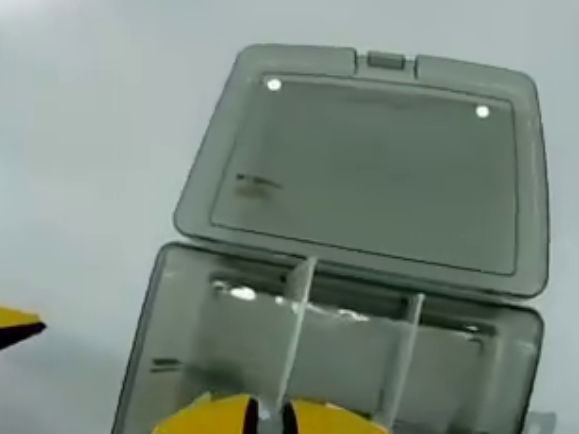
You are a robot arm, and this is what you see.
What depth would a depth sensor at the camera report for the point at (248, 285)? Tell me briefly.
The depth is 0.195 m.

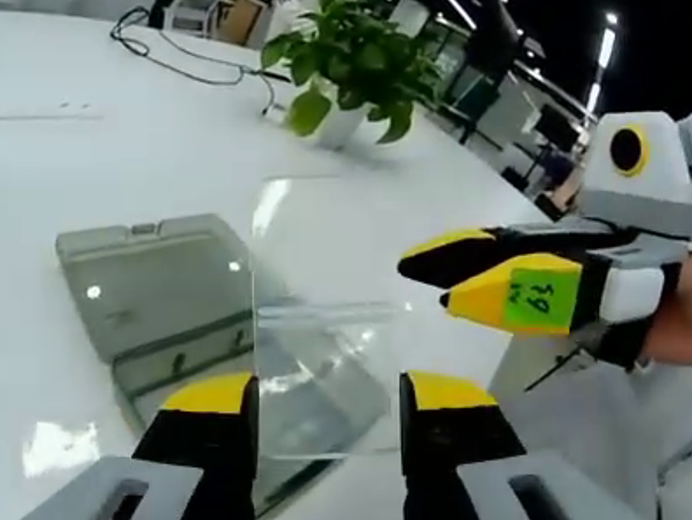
What depth would a depth sensor at the camera report for the box seen at (151, 296)? Tell me briefly.
The depth is 0.237 m.

